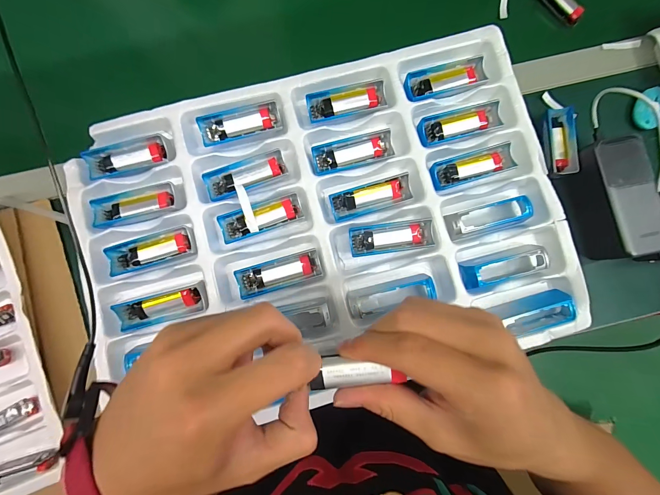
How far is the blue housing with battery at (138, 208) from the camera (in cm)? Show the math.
Edge pixels: (93, 216), (175, 195)
True size: about 8.2 cm
Size in the image = sqrt((175 - 93)^2 + (216 - 195)^2) = 85 px
Focal length: about 310 px
Depth = focal length * true size / size in the image = 310 * 8.2 / 85 = 29.9 cm
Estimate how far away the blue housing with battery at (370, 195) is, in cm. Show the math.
Edge pixels: (332, 209), (409, 186)
True size: about 7.9 cm
Size in the image = sqrt((409 - 332)^2 + (209 - 186)^2) = 80 px
Depth = focal length * true size / size in the image = 310 * 7.9 / 80 = 30.6 cm
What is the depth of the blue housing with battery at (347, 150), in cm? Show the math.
Edge pixels: (313, 161), (391, 144)
True size: about 7.9 cm
Size in the image = sqrt((391 - 313)^2 + (161 - 144)^2) = 80 px
Depth = focal length * true size / size in the image = 310 * 7.9 / 80 = 30.6 cm
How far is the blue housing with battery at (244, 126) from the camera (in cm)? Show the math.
Edge pixels: (201, 132), (279, 114)
True size: about 8.0 cm
Size in the image = sqrt((279 - 201)^2 + (132 - 114)^2) = 80 px
Depth = focal length * true size / size in the image = 310 * 8.0 / 80 = 31.0 cm
